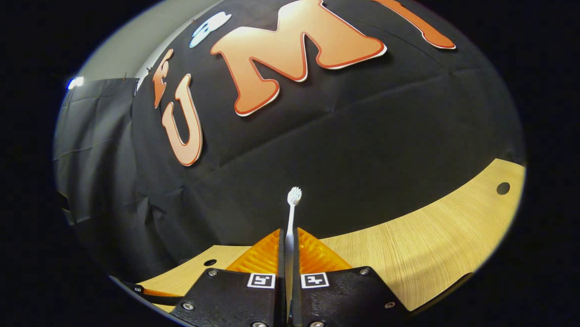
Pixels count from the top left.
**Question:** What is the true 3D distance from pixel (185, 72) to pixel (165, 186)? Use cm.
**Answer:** 48.4 centimetres

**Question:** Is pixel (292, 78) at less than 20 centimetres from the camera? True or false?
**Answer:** false

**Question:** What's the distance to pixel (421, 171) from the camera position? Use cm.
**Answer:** 23.9 centimetres

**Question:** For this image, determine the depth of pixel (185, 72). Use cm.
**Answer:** 37.2 centimetres

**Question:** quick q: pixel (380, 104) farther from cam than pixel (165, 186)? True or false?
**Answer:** false

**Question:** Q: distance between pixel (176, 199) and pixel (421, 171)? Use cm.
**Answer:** 73.4 centimetres

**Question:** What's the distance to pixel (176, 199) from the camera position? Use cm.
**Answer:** 47.0 centimetres

